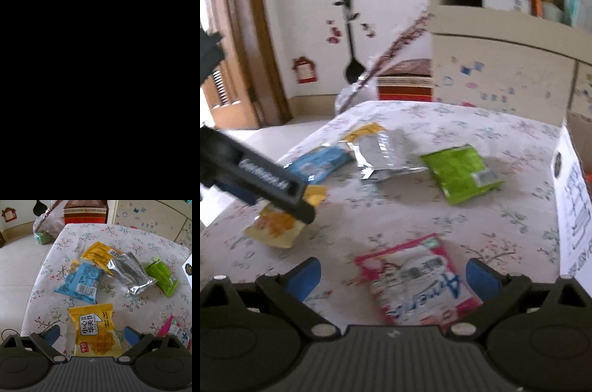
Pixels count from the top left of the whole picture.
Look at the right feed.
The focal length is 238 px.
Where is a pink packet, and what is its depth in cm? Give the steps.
Position in the image: (415, 280)
Edges: (377, 304), (453, 266)
Size in the image = sqrt((453 - 377)^2 + (304 - 266)^2) = 85 px
Real size: about 6.3 cm
Distance from the camera = focal length * real size / size in the image = 238 * 6.3 / 85 = 17.6 cm
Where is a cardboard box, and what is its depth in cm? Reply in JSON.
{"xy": [578, 213], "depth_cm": 14.9}
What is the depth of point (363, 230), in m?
0.22
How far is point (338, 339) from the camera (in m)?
0.05
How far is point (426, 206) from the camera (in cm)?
23.6
